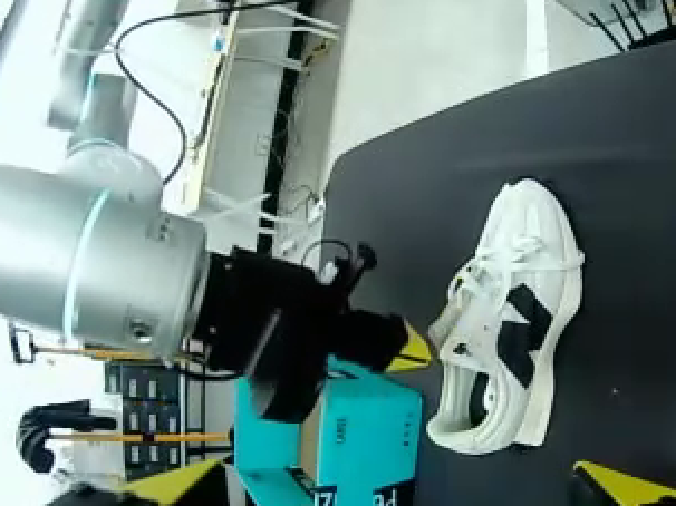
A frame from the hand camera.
What length does the sneaker at (512, 299) have? 0.280 m
